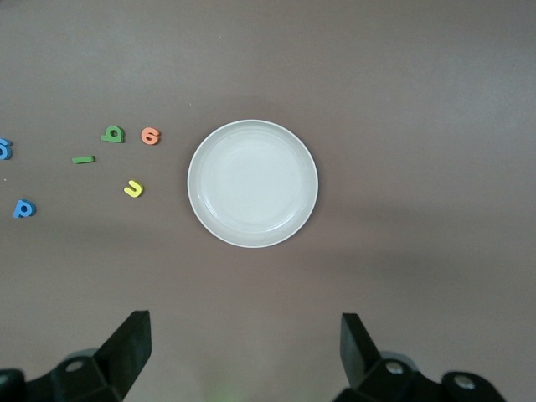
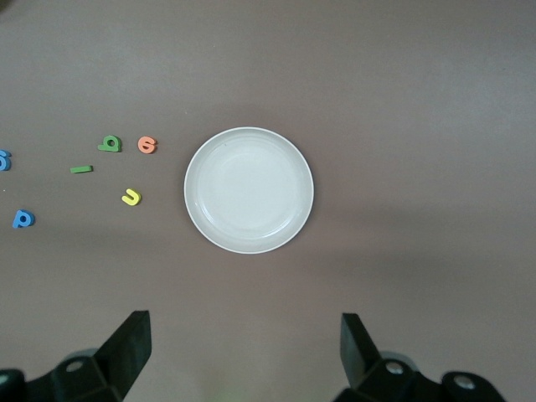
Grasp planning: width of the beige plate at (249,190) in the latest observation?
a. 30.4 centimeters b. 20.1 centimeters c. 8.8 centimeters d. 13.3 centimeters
b
